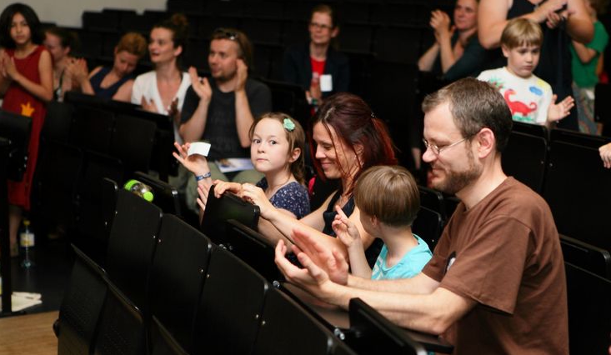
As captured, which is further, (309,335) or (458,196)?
(458,196)

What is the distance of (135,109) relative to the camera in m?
4.78

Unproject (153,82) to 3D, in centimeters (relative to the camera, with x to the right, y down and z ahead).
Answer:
(-93, -59, 529)

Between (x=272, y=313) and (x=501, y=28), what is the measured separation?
2.53m

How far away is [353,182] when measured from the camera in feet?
8.99

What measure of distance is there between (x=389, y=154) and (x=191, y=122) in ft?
6.84

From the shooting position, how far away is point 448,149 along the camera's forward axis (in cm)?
201

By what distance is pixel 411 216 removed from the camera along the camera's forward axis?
2.30 meters

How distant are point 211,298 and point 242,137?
2401 mm

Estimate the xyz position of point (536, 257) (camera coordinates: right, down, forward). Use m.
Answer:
(0.52, 0.18, 1.92)

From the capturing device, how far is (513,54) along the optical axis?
12.6ft

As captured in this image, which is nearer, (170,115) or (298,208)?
(298,208)

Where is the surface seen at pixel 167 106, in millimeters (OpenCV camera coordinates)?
(-831, -431, 5196)

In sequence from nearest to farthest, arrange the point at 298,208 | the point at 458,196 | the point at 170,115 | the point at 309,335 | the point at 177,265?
the point at 309,335
the point at 458,196
the point at 177,265
the point at 298,208
the point at 170,115

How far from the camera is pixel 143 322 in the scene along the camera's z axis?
2.03 meters

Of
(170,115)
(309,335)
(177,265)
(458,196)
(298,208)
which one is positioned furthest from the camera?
(170,115)

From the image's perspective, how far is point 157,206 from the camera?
2.97 metres

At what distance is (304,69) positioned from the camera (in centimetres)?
615

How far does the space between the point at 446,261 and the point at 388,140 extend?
2.45 ft

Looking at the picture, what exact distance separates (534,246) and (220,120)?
2938 mm

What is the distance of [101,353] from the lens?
7.61 ft

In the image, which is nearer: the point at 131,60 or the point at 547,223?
the point at 547,223

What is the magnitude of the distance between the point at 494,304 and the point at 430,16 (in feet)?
19.4
